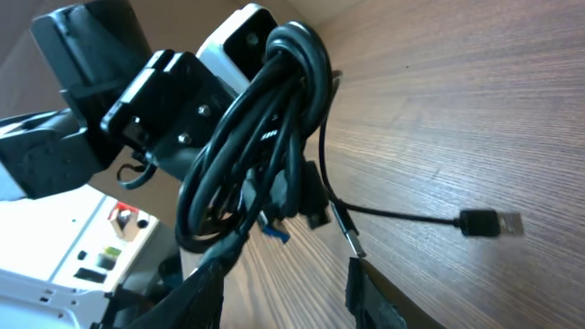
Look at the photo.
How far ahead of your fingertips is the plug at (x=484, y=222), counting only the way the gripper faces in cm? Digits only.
12.3

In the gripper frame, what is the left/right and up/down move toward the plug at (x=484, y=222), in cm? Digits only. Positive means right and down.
(15.5, 6.9)

